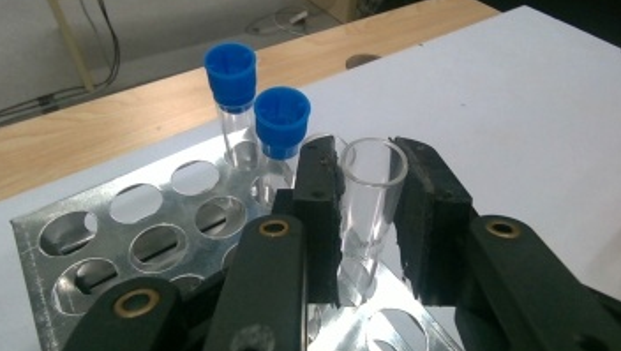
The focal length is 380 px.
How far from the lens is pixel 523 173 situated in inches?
10.61

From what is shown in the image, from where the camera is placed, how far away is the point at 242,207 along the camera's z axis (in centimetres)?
14.3

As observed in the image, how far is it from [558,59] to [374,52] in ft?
0.621

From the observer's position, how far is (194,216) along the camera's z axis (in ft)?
0.467

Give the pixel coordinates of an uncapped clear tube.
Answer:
(371, 187)

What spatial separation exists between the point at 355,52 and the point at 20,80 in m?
1.566

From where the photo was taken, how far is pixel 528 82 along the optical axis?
351mm

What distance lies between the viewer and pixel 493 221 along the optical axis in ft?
0.243

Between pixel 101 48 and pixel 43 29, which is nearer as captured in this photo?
pixel 101 48

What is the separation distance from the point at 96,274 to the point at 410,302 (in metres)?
0.100

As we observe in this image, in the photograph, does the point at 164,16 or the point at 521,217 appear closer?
the point at 521,217

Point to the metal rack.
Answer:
(129,237)

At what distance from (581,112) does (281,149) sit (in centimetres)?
33.7

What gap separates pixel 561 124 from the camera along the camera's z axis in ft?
1.017

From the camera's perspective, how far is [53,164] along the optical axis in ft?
0.919

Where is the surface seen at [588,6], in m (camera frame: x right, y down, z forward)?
(0.706, -0.430, 0.927)

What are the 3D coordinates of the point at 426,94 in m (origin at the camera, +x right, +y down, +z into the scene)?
(0.101, -0.071, 0.330)

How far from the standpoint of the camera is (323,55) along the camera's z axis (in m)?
0.400

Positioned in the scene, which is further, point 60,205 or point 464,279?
point 60,205
